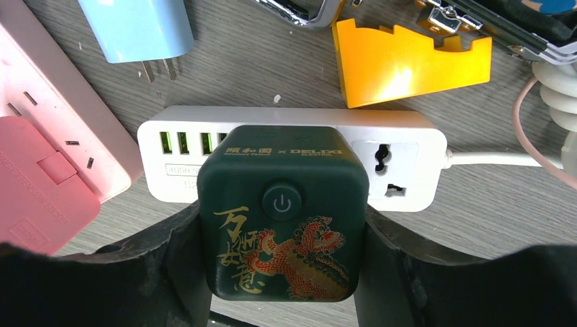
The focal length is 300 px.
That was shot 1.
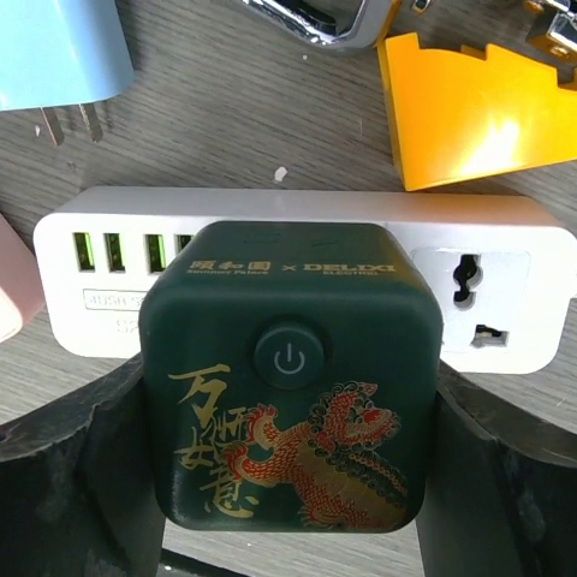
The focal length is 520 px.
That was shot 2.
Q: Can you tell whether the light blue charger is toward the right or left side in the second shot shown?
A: left
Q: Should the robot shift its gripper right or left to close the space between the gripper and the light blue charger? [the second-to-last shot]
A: left
